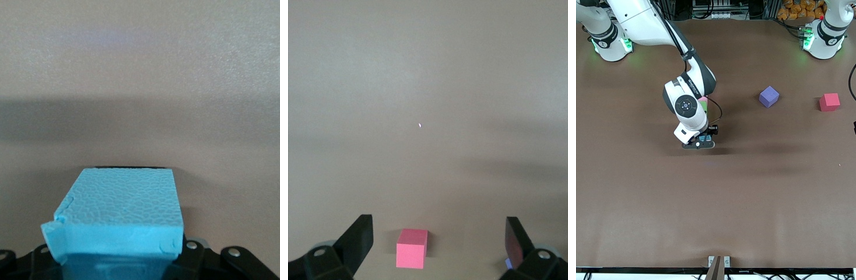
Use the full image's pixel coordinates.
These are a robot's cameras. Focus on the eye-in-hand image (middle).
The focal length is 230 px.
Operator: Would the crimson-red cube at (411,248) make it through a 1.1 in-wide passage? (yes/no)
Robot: no
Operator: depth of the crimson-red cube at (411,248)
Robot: 19.3 in, roughly.
